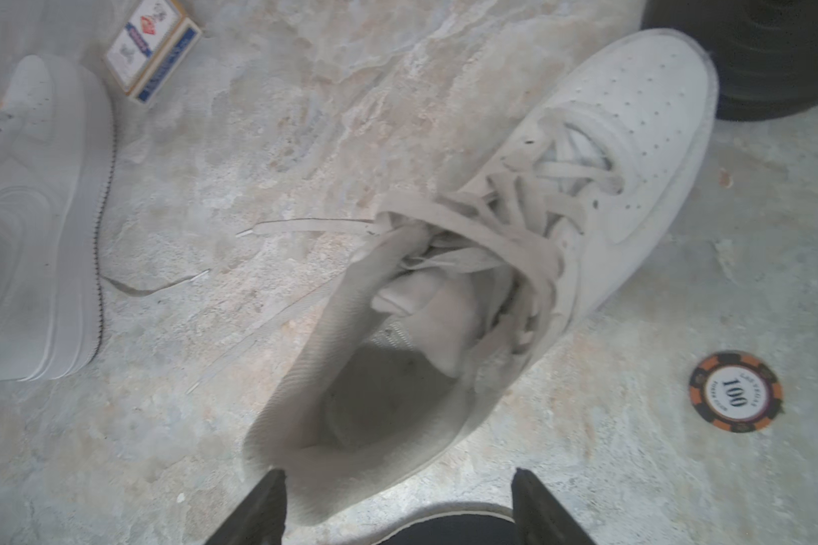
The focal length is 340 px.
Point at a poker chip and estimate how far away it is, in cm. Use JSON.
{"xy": [735, 388], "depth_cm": 18.5}
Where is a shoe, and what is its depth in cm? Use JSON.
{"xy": [19, 179], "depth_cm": 27.5}
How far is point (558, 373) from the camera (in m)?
0.212
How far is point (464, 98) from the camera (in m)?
0.238
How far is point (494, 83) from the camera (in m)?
0.233
